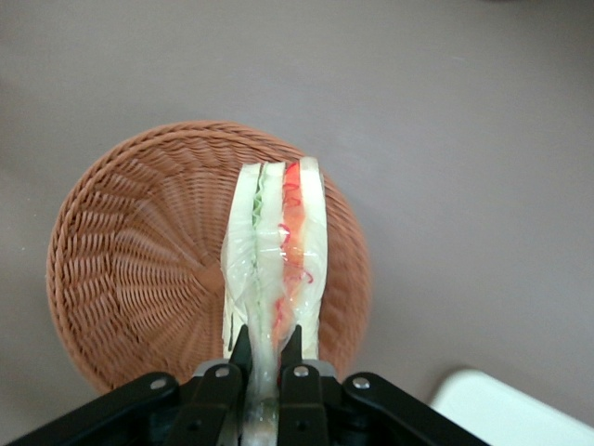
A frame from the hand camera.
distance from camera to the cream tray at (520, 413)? 0.383 m.
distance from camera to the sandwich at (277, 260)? 0.166 m.
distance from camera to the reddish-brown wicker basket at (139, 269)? 0.363 m.
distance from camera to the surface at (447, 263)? 0.370 m.
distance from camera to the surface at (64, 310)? 0.328 m.
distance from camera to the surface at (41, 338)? 0.385 m.
